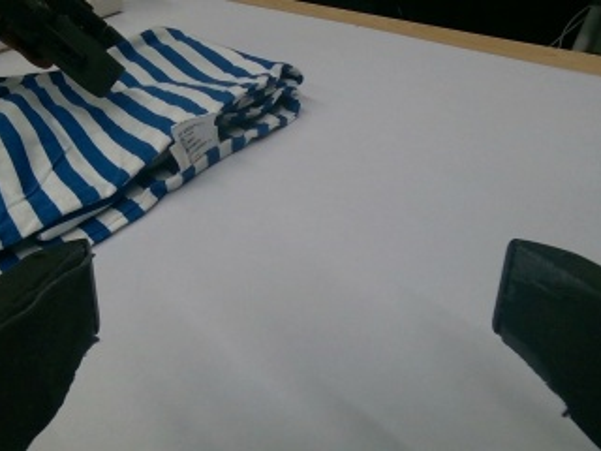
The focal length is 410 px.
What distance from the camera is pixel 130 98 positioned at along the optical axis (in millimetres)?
229

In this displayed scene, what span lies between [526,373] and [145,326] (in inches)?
4.99

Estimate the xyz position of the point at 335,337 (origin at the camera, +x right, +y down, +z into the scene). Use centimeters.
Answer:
(1.1, 3.8, 14.1)

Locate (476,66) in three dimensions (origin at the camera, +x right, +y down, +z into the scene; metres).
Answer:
(0.128, -0.117, 0.313)

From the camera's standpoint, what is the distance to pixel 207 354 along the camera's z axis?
0.445ft

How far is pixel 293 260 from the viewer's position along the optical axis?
0.167 metres

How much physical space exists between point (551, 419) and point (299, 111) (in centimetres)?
20.2

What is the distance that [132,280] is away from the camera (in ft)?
0.522

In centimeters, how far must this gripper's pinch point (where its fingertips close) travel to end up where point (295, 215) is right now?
7.6

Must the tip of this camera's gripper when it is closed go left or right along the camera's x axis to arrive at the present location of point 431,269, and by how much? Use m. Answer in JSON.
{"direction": "right", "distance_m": 0.052}

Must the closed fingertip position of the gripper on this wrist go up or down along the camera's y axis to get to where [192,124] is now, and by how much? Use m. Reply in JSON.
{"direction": "up", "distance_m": 0.058}

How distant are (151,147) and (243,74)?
0.295 feet

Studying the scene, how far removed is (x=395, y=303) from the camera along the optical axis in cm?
15.2

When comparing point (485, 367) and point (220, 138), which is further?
point (220, 138)

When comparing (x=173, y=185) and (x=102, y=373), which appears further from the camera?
(x=173, y=185)

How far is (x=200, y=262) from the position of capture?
0.167m

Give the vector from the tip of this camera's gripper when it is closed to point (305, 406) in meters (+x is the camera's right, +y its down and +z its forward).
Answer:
(0.004, 0.048, 0.011)

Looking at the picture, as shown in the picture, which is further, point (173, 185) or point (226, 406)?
point (173, 185)

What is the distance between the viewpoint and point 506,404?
0.412 ft

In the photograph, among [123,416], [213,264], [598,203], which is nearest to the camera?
[123,416]

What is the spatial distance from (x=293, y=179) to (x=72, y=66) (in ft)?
0.438

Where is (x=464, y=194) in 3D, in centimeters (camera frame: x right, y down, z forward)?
(7.6, -1.4, 19.8)

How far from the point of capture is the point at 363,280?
160 mm

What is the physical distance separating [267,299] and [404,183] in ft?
0.311

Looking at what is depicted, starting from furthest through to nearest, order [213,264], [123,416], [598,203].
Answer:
[598,203], [213,264], [123,416]

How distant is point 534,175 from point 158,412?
0.197 metres

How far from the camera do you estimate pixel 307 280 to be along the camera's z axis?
160mm
